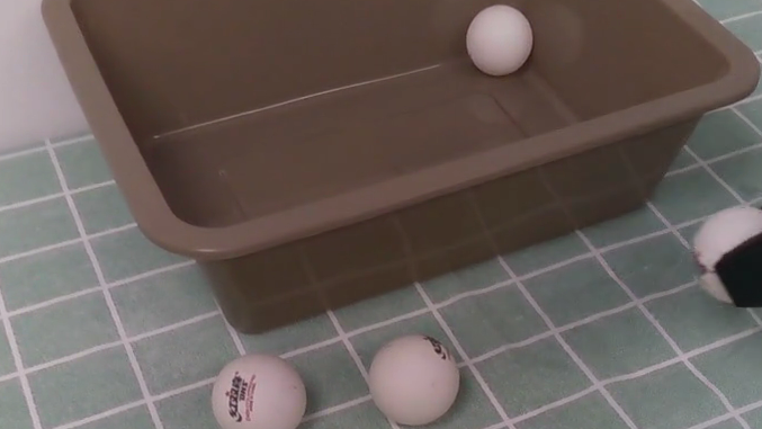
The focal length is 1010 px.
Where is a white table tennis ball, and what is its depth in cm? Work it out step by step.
Location: (412, 367)
Edges: (368, 380), (459, 380)
Span in the image = 459 - 368 = 91 px
Physical span ≈ 3.9 cm
Depth = focal length · physical span / span in the image = 1010 · 3.9 / 91 = 43.3 cm
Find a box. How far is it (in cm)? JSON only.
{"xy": [337, 164], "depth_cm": 56.9}
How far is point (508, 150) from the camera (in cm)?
44.1
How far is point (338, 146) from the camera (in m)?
0.580
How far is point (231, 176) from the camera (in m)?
0.560
